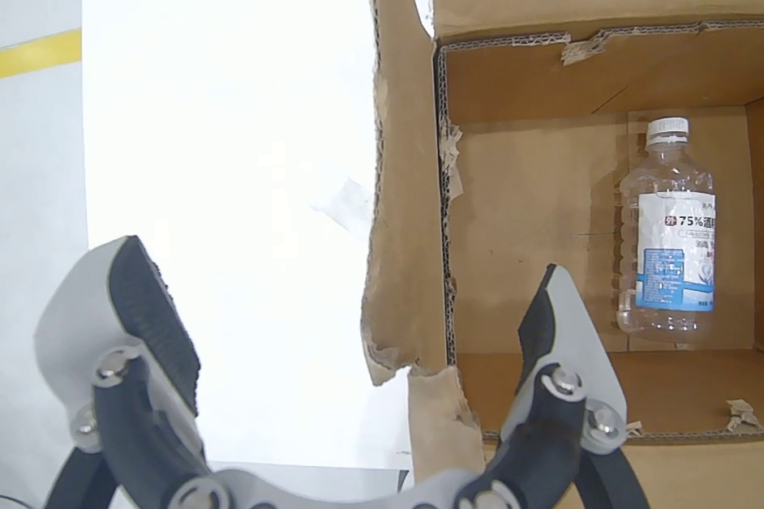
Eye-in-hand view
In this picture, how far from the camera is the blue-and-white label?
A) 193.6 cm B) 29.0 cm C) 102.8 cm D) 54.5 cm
B)
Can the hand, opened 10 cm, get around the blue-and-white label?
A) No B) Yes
B)
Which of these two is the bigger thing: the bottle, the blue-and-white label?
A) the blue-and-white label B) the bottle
B)
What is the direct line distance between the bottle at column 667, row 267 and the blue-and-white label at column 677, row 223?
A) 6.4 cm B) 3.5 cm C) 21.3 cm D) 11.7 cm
B)
